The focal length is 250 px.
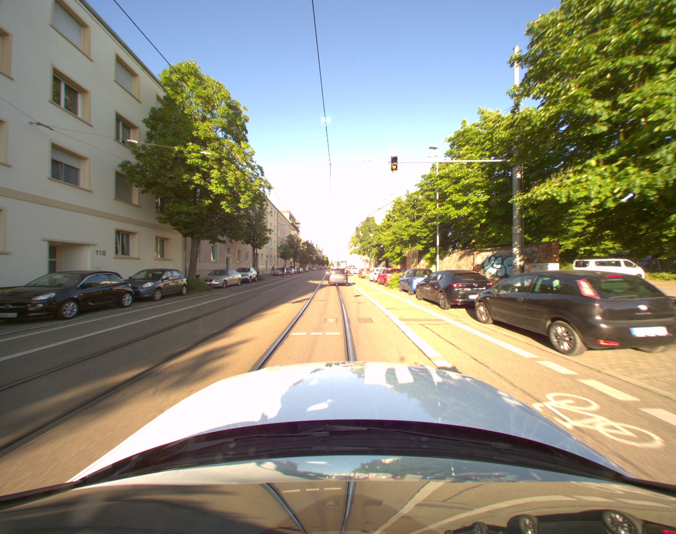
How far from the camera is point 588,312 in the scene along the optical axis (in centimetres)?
417

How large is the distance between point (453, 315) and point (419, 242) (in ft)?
45.6

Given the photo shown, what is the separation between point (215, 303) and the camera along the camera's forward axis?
35.5ft

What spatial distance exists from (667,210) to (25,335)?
16.2 meters

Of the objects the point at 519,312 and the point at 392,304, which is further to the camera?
the point at 392,304

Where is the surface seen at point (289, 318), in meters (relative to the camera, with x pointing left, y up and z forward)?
(1.57, -1.54, 7.42)

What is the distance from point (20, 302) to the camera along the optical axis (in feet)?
23.1

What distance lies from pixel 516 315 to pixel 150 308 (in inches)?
479

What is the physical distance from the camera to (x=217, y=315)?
8032mm

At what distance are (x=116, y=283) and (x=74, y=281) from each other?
1193 millimetres

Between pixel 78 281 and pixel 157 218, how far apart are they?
21.8 feet

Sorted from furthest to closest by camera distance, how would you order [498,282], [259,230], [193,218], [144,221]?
[259,230], [144,221], [193,218], [498,282]

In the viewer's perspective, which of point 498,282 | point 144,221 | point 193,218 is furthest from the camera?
point 144,221

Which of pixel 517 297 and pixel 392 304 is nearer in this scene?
pixel 517 297

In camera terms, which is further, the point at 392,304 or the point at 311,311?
the point at 392,304

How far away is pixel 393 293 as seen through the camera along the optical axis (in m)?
14.9

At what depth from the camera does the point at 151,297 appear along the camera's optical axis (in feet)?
38.5

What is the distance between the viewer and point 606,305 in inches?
162

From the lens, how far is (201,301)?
38.4 ft

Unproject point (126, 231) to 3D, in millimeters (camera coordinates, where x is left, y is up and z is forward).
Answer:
(12442, 1936, 14561)

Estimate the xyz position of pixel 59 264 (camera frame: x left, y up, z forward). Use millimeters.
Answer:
(13398, 66, 11984)

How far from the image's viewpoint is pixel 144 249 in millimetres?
15832

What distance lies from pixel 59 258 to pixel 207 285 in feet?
22.4
